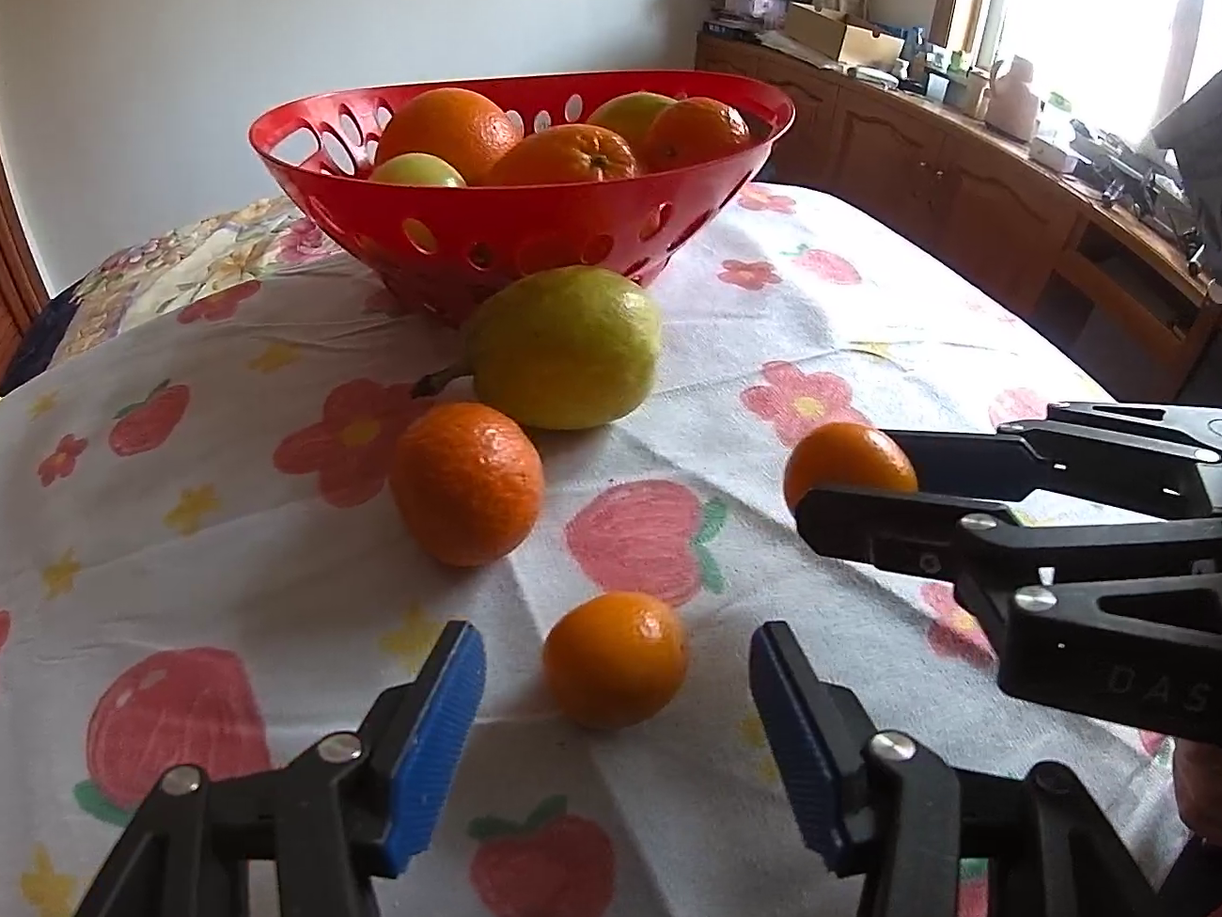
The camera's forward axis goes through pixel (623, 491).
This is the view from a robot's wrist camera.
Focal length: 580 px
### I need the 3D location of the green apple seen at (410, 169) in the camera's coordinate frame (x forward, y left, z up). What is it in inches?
7.6, 3.3, 4.9

